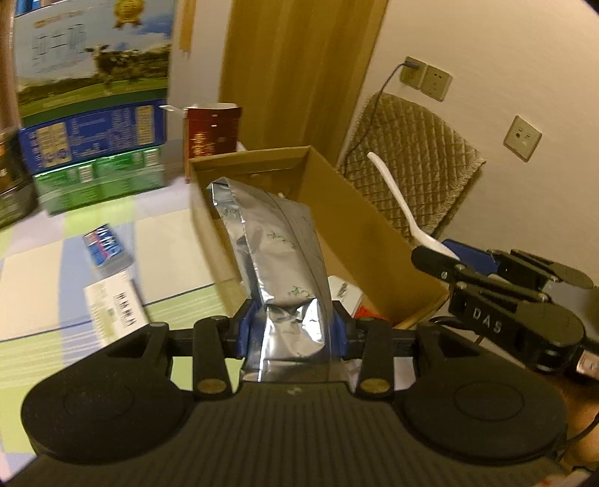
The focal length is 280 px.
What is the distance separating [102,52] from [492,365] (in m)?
0.51

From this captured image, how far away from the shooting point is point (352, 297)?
0.39 meters

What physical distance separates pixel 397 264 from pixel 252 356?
11.67 inches

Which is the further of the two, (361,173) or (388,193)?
(361,173)

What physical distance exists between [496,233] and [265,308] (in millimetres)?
769

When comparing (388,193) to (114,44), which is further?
(388,193)

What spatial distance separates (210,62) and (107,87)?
417 mm

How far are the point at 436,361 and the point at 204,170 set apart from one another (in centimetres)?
39.7

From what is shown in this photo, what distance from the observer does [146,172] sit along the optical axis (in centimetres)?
46.4

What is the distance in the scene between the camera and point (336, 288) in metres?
0.39

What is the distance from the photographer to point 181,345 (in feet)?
0.29

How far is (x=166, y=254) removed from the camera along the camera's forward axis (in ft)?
1.34

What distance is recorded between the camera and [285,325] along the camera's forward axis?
0.11 metres

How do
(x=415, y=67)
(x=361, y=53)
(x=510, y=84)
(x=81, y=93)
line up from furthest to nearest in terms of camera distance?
(x=361, y=53)
(x=415, y=67)
(x=510, y=84)
(x=81, y=93)

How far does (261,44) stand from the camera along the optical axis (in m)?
0.58

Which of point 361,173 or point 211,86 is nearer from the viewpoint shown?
point 211,86

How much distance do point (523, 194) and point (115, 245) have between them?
876 millimetres

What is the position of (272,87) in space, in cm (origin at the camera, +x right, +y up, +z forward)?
(-6.0, 42.1, 69.7)

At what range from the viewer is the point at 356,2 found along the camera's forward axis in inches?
23.27

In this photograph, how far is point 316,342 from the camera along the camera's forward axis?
10.6 centimetres

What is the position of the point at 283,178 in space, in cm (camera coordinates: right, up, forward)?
(-1.8, 10.8, 48.6)

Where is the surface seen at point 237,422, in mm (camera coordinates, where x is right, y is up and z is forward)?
(-12, -38, 48)

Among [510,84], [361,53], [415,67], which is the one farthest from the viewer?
[361,53]
